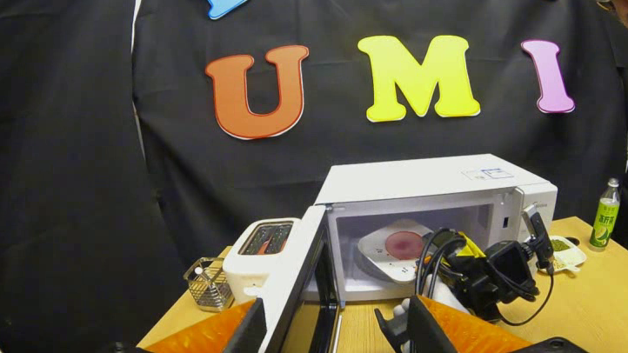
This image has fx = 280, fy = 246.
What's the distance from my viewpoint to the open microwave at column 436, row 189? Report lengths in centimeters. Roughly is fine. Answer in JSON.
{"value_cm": 38}
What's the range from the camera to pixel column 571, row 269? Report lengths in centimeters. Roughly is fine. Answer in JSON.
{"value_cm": 36}
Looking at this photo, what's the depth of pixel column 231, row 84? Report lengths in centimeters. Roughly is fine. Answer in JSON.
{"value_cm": 73}
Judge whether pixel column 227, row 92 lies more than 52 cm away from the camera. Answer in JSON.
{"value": true}
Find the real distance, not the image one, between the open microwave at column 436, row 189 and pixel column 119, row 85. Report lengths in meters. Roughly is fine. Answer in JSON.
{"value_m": 0.87}
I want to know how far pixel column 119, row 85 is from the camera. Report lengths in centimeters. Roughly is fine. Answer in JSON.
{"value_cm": 63}
